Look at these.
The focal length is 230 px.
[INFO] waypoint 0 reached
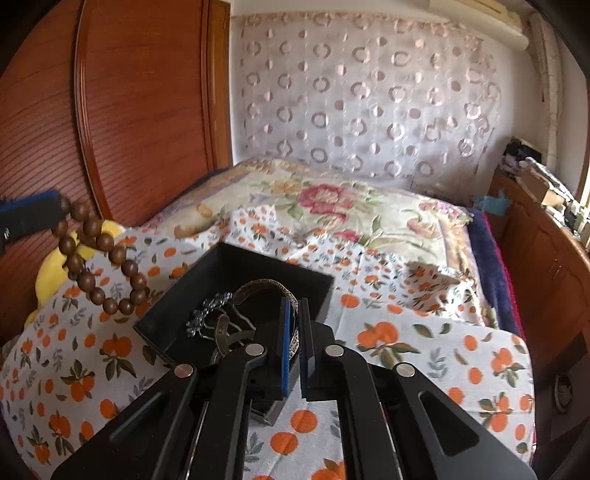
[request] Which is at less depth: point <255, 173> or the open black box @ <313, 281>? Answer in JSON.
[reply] {"estimate": "open black box @ <313, 281>"}
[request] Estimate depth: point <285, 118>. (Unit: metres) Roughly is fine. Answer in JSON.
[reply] {"estimate_m": 1.79}
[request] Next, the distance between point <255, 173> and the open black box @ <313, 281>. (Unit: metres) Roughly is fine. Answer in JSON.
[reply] {"estimate_m": 1.10}
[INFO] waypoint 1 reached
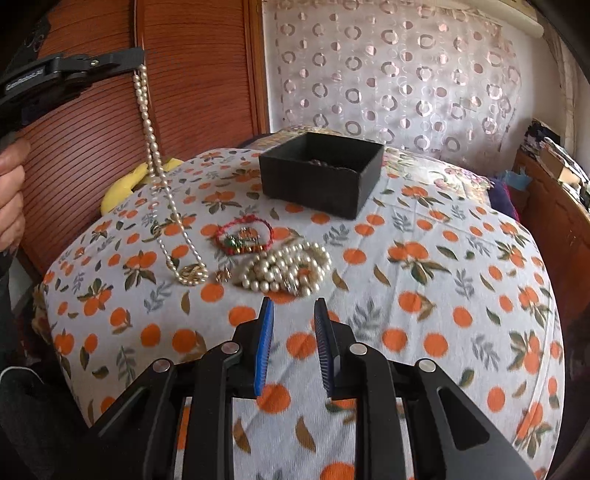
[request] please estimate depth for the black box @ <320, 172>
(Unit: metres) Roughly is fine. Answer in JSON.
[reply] {"estimate_m": 0.23}
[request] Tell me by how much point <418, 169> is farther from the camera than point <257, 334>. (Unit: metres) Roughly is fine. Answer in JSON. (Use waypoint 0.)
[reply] {"estimate_m": 1.53}
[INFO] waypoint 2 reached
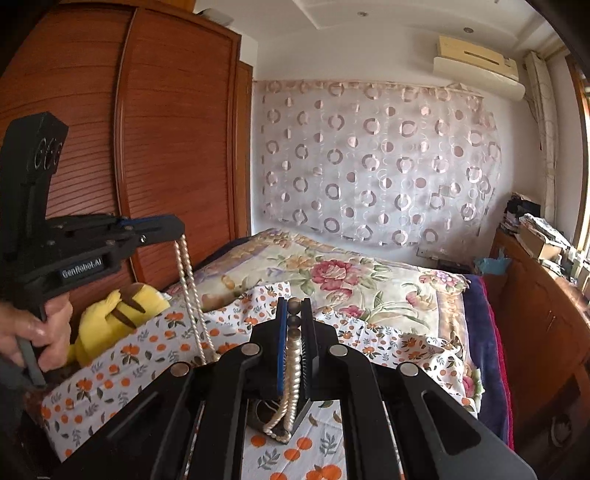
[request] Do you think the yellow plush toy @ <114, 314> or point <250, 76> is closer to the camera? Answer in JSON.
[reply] {"estimate": "yellow plush toy @ <114, 314>"}
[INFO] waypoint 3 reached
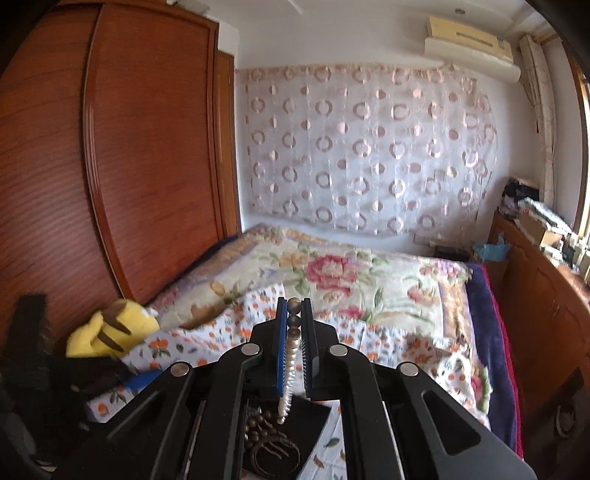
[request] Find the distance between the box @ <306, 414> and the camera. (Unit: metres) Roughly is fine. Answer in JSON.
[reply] {"estimate_m": 0.24}
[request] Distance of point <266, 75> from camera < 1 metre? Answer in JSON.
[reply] {"estimate": false}
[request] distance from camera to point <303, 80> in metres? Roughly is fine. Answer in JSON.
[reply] {"estimate_m": 1.58}
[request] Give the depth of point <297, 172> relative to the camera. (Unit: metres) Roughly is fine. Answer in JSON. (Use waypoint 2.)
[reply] {"estimate_m": 2.10}
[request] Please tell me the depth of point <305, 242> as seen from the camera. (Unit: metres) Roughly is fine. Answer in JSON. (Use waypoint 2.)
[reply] {"estimate_m": 1.47}
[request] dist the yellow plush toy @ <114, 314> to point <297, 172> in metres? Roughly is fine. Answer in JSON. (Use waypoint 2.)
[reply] {"estimate_m": 1.93}
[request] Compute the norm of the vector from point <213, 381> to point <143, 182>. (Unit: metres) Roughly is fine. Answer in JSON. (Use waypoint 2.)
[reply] {"estimate_m": 0.99}
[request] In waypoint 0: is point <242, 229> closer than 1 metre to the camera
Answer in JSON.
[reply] {"estimate": true}
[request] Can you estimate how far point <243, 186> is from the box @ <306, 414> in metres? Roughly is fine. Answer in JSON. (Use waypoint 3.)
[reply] {"estimate_m": 2.25}
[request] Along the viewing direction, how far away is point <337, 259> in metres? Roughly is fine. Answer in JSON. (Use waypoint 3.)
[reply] {"estimate_m": 1.19}
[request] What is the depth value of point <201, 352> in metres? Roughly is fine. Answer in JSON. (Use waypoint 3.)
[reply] {"estimate_m": 0.38}
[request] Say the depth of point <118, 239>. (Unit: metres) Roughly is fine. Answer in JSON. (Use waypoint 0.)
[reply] {"estimate_m": 0.33}
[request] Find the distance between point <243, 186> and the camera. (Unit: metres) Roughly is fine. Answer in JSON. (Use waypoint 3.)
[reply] {"estimate_m": 2.25}
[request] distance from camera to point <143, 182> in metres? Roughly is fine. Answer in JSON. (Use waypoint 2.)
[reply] {"estimate_m": 0.77}
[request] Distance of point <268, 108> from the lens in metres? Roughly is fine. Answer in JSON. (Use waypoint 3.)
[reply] {"estimate_m": 1.80}
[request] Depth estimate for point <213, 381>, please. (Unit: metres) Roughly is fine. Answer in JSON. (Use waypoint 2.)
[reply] {"estimate_m": 0.06}
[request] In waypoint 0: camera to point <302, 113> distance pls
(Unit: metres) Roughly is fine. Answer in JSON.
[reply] {"estimate_m": 1.71}
